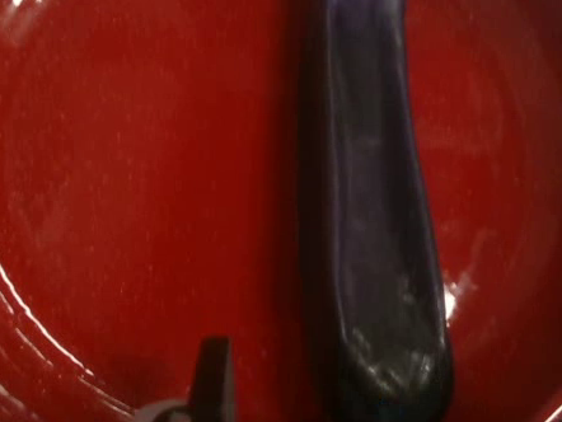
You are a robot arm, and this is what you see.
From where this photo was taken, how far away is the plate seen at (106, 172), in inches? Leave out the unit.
9.9
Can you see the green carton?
no
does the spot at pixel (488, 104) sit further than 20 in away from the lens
no
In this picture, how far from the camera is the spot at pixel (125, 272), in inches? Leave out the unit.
9.7
